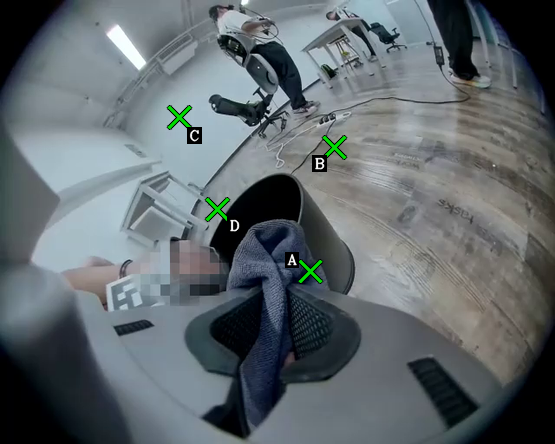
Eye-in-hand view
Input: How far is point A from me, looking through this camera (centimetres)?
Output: 11.6 centimeters.
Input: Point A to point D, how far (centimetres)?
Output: 147.6 centimeters.
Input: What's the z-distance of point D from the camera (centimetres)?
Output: 140.8 centimeters.
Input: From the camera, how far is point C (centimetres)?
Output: 220.7 centimeters.
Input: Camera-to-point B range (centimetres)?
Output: 58.9 centimeters.
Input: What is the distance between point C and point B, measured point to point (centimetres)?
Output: 366.2 centimeters.
